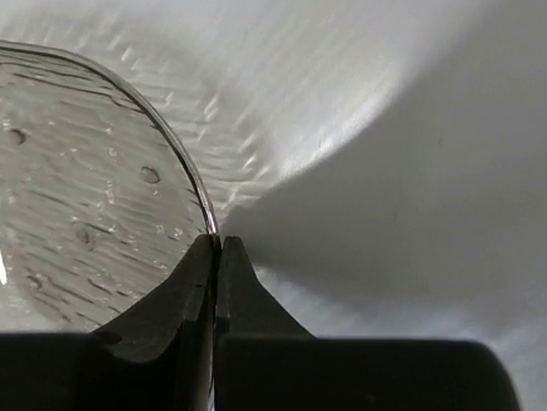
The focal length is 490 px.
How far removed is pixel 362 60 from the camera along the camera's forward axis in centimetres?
11.5

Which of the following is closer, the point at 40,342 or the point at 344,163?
the point at 40,342

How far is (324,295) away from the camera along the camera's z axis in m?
0.142

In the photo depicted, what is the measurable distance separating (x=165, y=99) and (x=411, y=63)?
0.236ft

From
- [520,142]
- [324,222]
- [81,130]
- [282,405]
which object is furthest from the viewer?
[81,130]

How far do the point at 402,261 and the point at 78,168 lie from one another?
111 mm

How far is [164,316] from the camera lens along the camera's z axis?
0.278ft

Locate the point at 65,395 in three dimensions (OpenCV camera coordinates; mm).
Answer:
(-13, 12, 31)

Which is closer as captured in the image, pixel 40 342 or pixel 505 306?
pixel 40 342

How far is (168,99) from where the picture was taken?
0.474ft

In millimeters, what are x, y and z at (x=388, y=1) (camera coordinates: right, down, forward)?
(25, -45, 108)

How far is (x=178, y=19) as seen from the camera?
13.3cm

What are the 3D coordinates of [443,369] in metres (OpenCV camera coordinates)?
(0.011, 0.011, 0.033)

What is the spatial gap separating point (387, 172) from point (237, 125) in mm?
43

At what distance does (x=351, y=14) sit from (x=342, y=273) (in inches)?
2.64

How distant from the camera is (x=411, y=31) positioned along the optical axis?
0.108 meters

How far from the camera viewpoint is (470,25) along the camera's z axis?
4.04 inches

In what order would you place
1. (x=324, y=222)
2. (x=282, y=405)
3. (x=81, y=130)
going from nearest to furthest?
(x=282, y=405) < (x=324, y=222) < (x=81, y=130)

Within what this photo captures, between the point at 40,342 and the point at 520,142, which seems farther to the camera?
the point at 520,142

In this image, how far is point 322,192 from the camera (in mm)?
131

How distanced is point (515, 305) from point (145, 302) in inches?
3.34

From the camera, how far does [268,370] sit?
0.106ft

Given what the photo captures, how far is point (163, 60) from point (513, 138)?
0.308 feet
